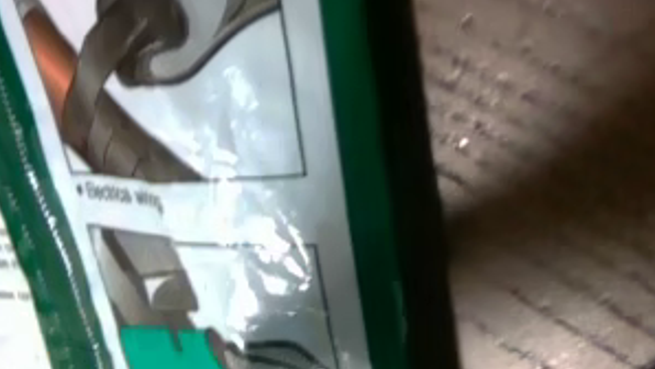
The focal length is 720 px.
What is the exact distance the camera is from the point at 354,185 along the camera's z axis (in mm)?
91

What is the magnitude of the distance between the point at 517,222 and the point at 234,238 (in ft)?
0.126

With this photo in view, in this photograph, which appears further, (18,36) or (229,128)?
(18,36)

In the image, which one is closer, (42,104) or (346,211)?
(346,211)

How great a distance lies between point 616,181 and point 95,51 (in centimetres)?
7.3

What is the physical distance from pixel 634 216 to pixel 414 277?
0.033 m

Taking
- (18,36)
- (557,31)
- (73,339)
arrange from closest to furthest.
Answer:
(557,31) → (18,36) → (73,339)

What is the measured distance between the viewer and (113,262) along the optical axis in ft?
0.396

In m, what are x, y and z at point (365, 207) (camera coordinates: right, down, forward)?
(0.005, 0.003, 0.092)

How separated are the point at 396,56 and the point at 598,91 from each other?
0.027 metres

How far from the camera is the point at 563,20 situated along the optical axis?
0.081 metres

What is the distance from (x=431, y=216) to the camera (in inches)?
3.91

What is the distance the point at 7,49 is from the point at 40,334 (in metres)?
0.058

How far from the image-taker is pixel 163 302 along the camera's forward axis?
114 mm

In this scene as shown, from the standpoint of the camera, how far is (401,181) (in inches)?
3.96

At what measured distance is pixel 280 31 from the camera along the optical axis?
8.9 cm

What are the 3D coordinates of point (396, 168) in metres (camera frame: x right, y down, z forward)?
(0.010, -0.002, 0.100)

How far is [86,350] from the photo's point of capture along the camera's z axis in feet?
0.447

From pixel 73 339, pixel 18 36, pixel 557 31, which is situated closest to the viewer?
pixel 557 31

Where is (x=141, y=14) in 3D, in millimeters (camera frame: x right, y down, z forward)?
(-25, -23, 97)

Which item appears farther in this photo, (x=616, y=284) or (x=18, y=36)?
(x=18, y=36)

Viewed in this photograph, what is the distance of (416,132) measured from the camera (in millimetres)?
97

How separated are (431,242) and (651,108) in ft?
0.115
